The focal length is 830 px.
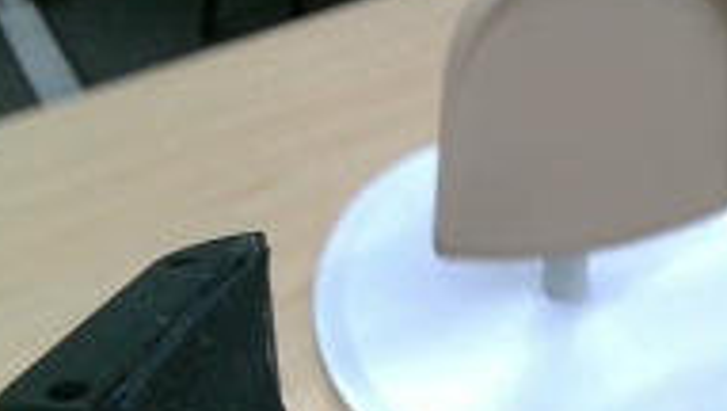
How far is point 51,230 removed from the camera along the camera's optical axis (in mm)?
409

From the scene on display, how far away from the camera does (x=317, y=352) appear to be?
0.346m

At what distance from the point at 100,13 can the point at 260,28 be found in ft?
1.031

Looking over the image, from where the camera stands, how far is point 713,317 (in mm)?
327

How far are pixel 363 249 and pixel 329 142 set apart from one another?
8.9cm

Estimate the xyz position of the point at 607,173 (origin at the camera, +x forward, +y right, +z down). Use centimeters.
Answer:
(24.1, 7.3, -1.0)

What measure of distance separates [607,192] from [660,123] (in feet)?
0.085

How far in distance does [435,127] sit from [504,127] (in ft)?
0.708

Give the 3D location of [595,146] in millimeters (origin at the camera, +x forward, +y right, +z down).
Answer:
(236, 67, -18)

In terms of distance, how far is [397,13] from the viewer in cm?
52.4

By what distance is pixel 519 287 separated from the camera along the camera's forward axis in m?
0.348

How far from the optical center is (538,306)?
339mm

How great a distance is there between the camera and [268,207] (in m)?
0.408

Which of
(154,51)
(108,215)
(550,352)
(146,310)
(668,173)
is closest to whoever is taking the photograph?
(146,310)

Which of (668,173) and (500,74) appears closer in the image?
(500,74)

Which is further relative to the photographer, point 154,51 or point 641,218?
point 154,51

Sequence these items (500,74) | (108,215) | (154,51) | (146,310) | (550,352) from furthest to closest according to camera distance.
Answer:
1. (154,51)
2. (108,215)
3. (550,352)
4. (500,74)
5. (146,310)

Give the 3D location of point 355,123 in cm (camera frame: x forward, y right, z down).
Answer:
(44.9, -0.2, -4.2)

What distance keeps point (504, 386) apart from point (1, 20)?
155.3 cm

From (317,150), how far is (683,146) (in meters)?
0.228

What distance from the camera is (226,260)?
0.327 ft

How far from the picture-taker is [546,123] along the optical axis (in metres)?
0.230
